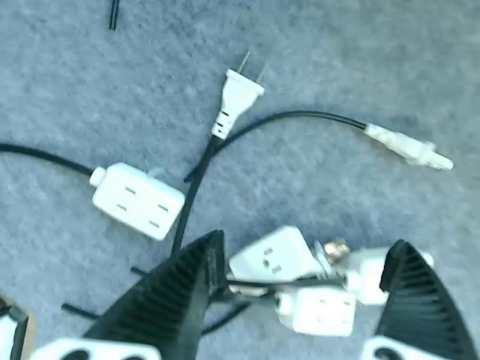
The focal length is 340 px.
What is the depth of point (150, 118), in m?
0.21
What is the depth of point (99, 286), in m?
0.23
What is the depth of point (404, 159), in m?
0.22
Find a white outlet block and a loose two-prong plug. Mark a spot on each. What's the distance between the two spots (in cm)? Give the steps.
White outlet block: at (139, 198), depth ≈ 20.2 cm
Loose two-prong plug: at (238, 93), depth ≈ 20.3 cm
Offset across the image ≈ 8.7 cm
Depth offset = 20.3 - 20.2 = 0.1 cm
Distance = √(offset across the image² + depth offset²) = √(8.7² + 0.1²) = 8.7 cm
